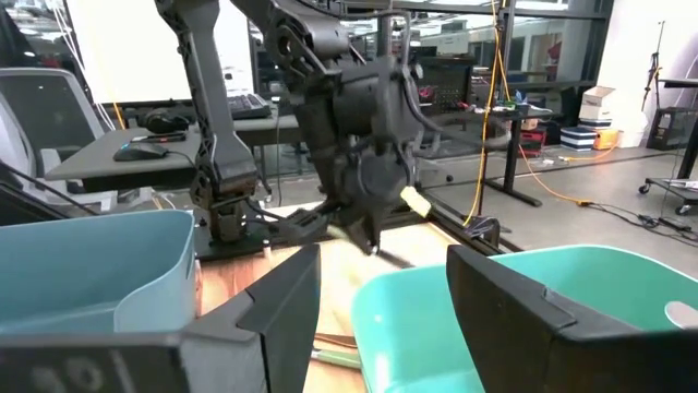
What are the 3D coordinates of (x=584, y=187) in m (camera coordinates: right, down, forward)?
(2.172, -0.082, 3.343)

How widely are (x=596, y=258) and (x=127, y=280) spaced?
0.529 m

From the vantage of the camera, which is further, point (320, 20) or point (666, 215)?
point (666, 215)

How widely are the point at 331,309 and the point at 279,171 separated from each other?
3.130 meters

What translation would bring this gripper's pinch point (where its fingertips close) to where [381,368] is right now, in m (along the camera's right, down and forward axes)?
(0.012, 0.133, 0.200)

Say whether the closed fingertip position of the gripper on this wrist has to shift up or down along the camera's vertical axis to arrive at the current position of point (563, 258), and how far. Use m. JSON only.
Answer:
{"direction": "down", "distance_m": 0.040}

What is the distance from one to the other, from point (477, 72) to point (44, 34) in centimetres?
320.4

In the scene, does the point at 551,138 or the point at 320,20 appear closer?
the point at 320,20

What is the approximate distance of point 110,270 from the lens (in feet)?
1.425

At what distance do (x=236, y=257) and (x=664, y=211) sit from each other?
138.11 inches

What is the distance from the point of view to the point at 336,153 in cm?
36.0

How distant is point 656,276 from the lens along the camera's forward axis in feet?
0.991

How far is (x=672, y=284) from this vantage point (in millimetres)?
292

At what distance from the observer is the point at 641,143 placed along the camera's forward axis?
4.566 m

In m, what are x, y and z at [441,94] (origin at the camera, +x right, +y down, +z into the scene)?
(0.538, -0.640, 2.229)

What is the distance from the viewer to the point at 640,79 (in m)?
4.293

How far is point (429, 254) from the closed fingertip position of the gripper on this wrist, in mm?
475

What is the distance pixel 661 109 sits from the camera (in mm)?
4287

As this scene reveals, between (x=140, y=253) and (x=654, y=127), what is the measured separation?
18.716 feet

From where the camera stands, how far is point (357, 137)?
0.344 meters

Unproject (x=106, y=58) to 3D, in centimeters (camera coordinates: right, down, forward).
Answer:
(-178.5, -98.1, 249.8)

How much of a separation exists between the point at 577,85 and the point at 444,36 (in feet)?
6.776

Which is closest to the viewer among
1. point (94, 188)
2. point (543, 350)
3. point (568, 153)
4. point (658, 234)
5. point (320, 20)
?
point (543, 350)

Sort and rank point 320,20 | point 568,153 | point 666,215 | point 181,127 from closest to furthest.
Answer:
point 320,20 < point 181,127 < point 666,215 < point 568,153

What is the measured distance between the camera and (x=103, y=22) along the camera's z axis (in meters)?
2.433

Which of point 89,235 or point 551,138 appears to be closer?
point 89,235

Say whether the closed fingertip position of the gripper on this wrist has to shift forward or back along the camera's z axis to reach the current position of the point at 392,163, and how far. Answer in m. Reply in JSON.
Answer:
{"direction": "forward", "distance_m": 0.242}
